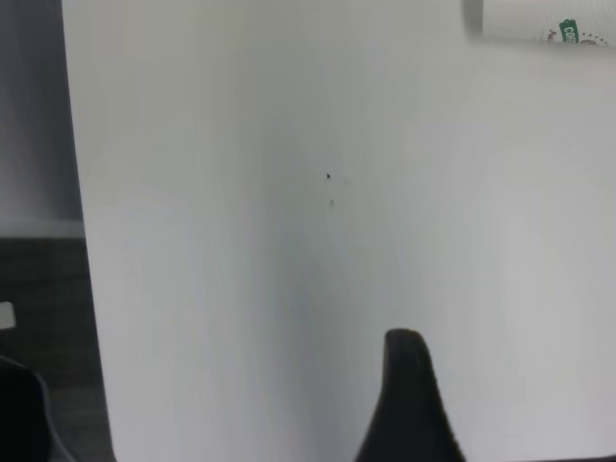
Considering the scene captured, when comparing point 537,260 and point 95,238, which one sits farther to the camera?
point 95,238

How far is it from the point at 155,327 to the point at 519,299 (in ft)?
0.986

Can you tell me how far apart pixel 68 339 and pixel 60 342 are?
25 millimetres

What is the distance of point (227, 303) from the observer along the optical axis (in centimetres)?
49.8

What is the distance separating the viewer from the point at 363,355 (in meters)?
0.478

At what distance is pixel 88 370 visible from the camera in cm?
151.4

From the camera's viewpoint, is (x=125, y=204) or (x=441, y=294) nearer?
(x=441, y=294)

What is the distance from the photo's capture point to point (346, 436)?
48.0 centimetres

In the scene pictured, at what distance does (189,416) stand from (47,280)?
3.909 feet

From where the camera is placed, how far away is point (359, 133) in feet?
1.579

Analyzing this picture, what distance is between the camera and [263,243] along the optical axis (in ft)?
1.619

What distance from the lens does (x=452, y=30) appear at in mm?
471

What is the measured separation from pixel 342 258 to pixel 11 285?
4.438 feet

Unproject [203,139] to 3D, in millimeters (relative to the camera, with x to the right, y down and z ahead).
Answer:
(-95, -84, 503)

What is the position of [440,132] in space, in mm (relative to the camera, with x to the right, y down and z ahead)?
(100, -84, 471)

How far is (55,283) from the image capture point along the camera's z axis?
153.7 centimetres

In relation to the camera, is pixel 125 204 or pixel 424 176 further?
pixel 125 204

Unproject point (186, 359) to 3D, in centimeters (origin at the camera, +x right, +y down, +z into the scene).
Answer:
(-10.9, 10.4, 50.4)

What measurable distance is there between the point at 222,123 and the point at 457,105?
194mm

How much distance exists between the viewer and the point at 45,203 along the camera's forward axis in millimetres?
545

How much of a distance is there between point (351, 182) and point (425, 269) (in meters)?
0.092
